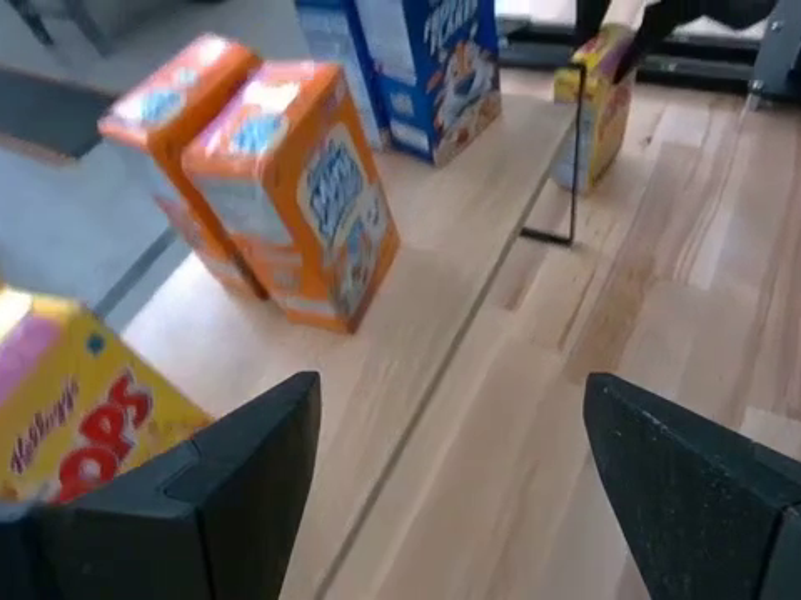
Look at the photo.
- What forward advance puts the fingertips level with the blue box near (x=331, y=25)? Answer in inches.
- Roughly 10.0 inches.
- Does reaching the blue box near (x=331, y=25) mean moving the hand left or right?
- Left, as far as I can tell.
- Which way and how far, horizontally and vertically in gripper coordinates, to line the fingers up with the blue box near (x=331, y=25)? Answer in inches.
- To center the blue box near (x=331, y=25) on the tool axis, the gripper moves 2.3 inches to the left and 4.0 inches up.
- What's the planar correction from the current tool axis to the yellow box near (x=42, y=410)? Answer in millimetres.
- Aligning the claw with the yellow box near (x=42, y=410) in the gripper's own frame takes 136 millimetres to the left and 41 millimetres down.
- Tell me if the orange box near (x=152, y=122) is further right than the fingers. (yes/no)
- No.
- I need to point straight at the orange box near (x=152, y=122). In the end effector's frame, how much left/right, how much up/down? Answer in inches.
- It's 4.8 inches to the left and 2.0 inches up.
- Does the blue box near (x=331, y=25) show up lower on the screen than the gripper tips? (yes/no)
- No.
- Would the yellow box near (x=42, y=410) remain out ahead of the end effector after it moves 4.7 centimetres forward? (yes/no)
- Yes.
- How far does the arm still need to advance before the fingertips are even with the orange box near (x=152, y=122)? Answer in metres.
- 0.150 metres in the pointing direction.
